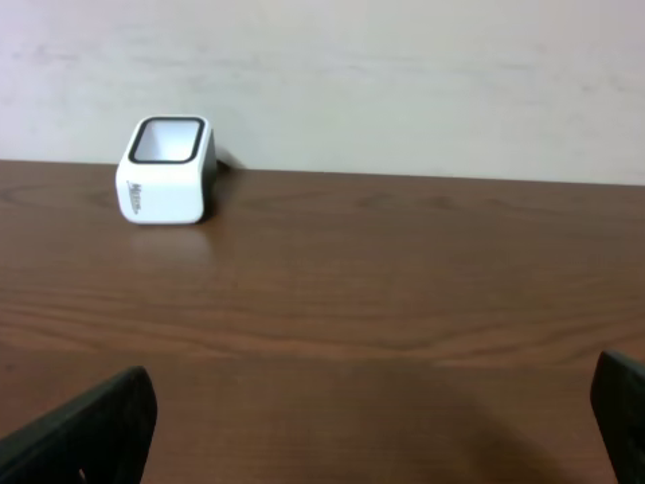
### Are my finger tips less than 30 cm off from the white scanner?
no

